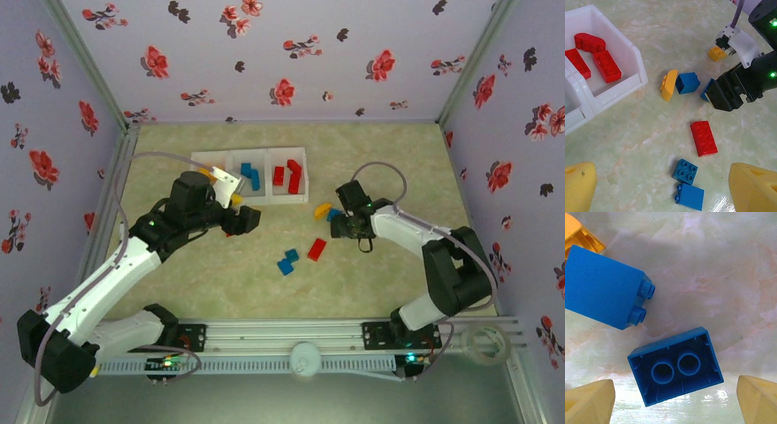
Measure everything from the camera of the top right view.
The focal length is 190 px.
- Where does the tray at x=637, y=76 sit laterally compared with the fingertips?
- Left: 49 millimeters.
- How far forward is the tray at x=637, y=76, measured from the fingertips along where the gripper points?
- Roughly 260 millimeters.
